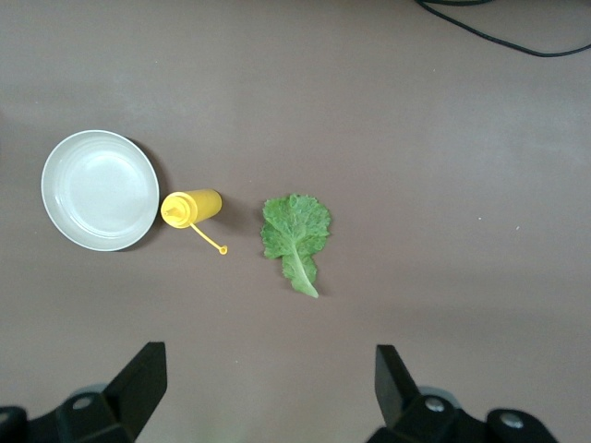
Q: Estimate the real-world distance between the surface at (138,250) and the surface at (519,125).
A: 66.8 cm
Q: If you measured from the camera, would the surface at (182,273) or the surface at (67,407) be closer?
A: the surface at (67,407)
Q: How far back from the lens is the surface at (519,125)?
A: 56.6 cm
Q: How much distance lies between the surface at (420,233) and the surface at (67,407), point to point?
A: 56.8 cm
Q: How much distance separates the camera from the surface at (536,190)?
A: 58.1 cm
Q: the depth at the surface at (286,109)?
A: 57.7 cm
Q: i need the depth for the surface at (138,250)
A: 62.3 cm
